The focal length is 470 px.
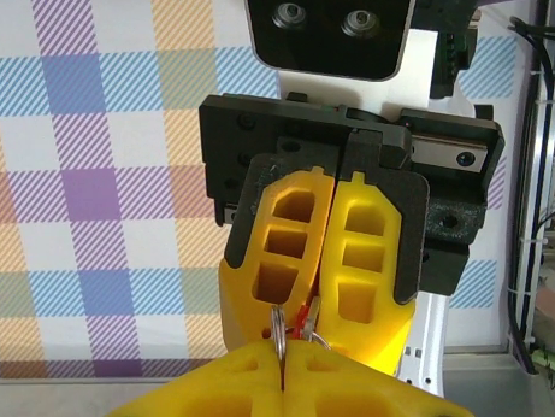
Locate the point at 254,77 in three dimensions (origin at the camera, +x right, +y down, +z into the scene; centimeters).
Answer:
(-3.4, -19.5, 69.7)

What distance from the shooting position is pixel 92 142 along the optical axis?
73.9 centimetres

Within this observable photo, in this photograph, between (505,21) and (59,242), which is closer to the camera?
(505,21)

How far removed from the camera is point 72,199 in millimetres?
772

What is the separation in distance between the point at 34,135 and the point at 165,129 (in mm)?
211

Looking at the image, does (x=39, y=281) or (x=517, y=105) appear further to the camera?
(x=39, y=281)

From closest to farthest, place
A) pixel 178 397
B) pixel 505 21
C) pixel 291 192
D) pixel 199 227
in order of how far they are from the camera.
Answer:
pixel 178 397
pixel 291 192
pixel 505 21
pixel 199 227

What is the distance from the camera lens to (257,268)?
0.12 meters

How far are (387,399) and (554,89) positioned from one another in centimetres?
72.2

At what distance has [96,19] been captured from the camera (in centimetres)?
67.4

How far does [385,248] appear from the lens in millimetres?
125

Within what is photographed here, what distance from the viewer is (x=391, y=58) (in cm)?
12.3

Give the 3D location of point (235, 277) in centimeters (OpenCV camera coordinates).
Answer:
(-1.1, 1.8, 12.3)

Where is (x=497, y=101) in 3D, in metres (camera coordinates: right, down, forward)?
(0.328, -0.159, 0.693)

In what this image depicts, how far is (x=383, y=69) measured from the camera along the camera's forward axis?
0.13 meters

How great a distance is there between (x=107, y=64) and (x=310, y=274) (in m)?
0.67

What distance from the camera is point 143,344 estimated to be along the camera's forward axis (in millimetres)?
850

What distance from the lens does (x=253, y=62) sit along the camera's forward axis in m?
0.69

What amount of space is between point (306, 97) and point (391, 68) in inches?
1.81

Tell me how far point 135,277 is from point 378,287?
0.75 meters

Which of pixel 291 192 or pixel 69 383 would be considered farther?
pixel 69 383

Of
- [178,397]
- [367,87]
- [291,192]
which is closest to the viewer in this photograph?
[178,397]
